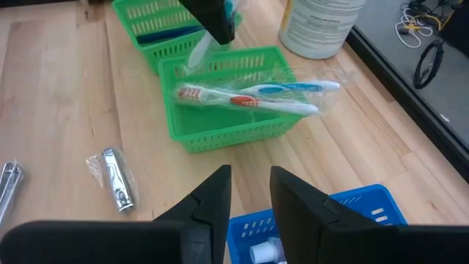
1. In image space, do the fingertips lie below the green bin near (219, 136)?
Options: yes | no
yes
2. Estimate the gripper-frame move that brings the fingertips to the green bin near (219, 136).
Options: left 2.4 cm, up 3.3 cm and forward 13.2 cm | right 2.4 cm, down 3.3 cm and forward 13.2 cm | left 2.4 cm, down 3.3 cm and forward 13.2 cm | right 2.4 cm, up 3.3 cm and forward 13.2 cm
left 2.4 cm, down 3.3 cm and forward 13.2 cm
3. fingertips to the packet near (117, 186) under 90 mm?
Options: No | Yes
No
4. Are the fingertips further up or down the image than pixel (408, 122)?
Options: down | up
down
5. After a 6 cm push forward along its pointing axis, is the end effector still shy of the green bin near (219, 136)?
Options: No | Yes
Yes
